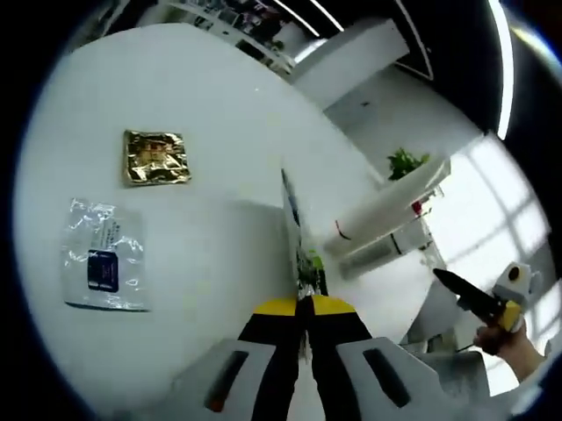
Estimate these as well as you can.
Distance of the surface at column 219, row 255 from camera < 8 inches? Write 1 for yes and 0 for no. 1
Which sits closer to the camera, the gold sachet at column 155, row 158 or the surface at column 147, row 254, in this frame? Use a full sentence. Between the surface at column 147, row 254 and the gold sachet at column 155, row 158, the nearer to the camera turns out to be the surface at column 147, row 254.
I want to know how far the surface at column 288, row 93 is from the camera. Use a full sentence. The surface at column 288, row 93 lies at roughly 25.7 inches from the camera.
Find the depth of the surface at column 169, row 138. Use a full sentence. Seen from the camera, the surface at column 169, row 138 lies at a depth of 5.3 inches.
